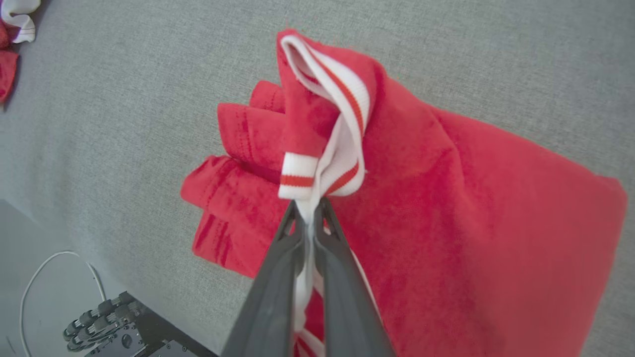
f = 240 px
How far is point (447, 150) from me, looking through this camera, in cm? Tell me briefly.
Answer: From where the picture was taken, point (447, 150) is about 15 cm away.
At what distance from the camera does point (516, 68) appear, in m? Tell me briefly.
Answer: The camera sees point (516, 68) at a depth of 0.15 m.
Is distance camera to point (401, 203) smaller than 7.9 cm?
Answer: no
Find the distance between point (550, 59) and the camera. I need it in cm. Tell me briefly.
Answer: Looking through the camera, point (550, 59) is about 15 cm away.
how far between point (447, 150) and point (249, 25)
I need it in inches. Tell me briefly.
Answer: As the crow flies, point (447, 150) to point (249, 25) is 7 in.
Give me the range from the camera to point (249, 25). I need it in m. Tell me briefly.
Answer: In camera coordinates, point (249, 25) has a depth of 0.19 m.
